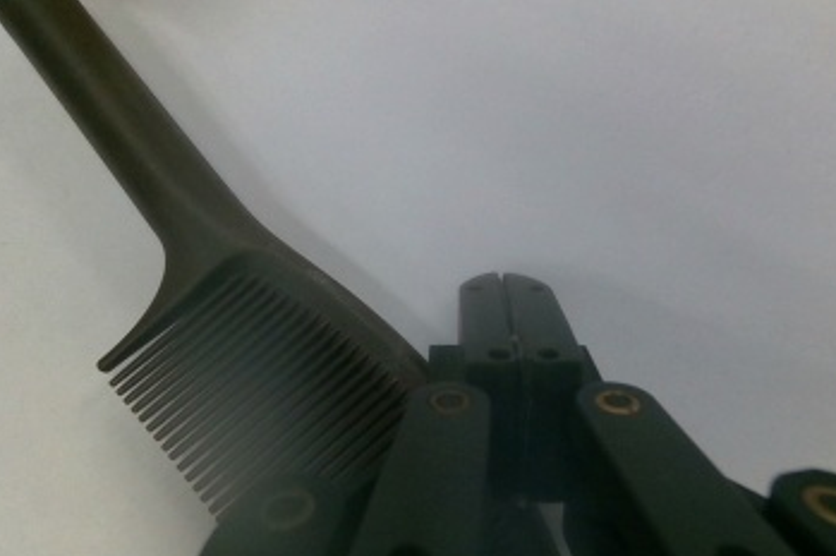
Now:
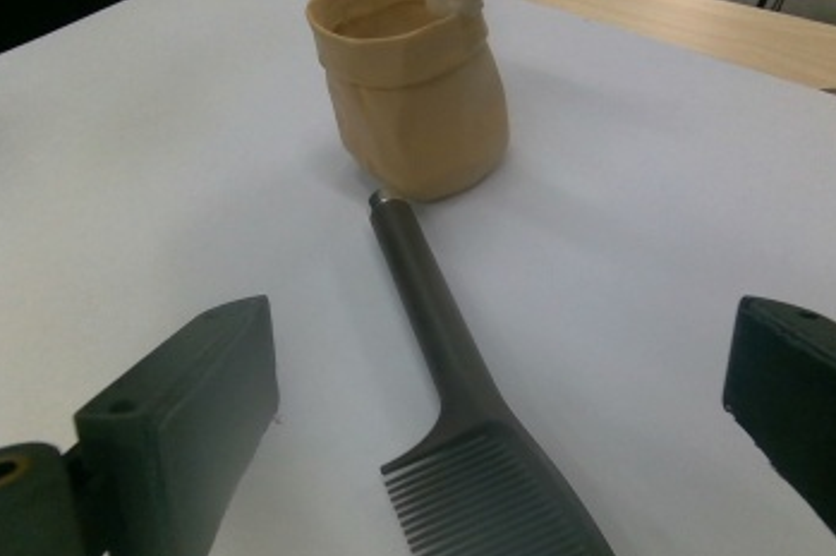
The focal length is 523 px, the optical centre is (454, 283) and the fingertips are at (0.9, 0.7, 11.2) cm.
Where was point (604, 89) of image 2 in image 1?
out of view
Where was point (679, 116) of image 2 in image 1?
out of view
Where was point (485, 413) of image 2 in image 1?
[229, 241]
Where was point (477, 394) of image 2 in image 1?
[212, 217]
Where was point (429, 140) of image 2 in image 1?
out of view
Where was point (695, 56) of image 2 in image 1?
out of view
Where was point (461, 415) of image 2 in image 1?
[197, 254]
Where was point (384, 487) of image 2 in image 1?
[111, 388]
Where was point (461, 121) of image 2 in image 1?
out of view
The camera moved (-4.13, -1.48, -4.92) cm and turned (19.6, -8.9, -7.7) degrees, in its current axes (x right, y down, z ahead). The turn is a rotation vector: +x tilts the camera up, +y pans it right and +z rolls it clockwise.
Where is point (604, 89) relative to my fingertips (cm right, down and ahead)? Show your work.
Match in image 1: out of view, so can't triangulate
Depth ≈ 27.8 cm
Right of the camera ≈ 8.1 cm
Down from the camera ≈ -10.4 cm
Offset = (right, down, depth) − fingertips = (8.1, -10.4, 27.8) − (0.9, 0.7, 11.2) = (7.2, -11.1, 16.6) cm
Between the fingers? no
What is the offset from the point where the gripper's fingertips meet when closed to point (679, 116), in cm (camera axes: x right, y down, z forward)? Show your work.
Match in image 1: out of view, so can't triangulate
Depth ≈ 25.6 cm
Right of the camera ≈ 11.1 cm
Down from the camera ≈ -8.3 cm
Offset = (right, down, depth) − fingertips = (11.1, -8.3, 25.6) − (0.9, 0.7, 11.2) = (10.2, -9.0, 14.4) cm
Between the fingers? no
